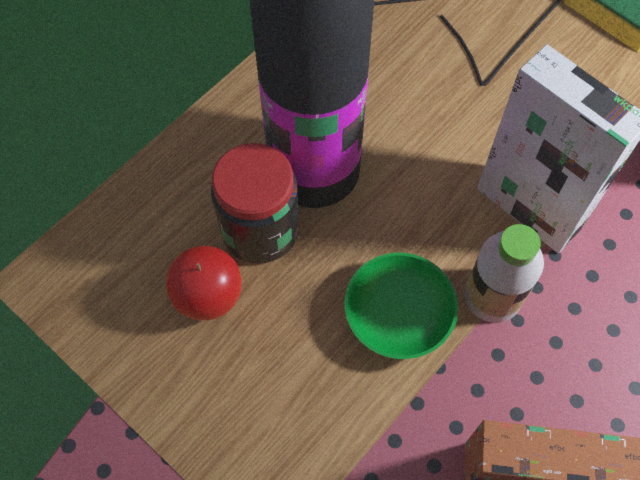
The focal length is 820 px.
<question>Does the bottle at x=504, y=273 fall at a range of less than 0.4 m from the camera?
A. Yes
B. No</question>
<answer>B</answer>
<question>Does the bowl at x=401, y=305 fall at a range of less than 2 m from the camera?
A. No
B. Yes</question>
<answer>B</answer>
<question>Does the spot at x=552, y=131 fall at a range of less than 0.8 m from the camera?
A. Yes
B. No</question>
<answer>A</answer>
